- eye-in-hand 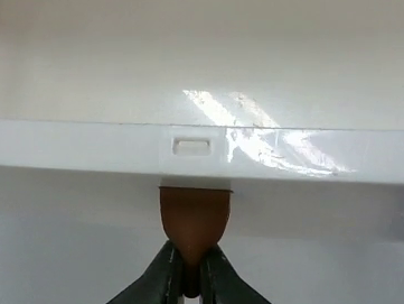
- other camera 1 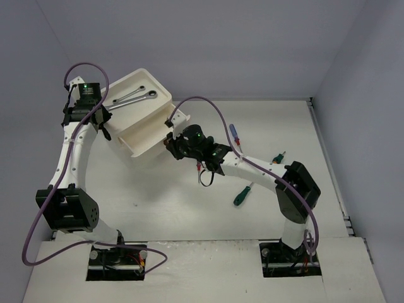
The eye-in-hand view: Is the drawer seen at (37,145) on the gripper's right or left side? left
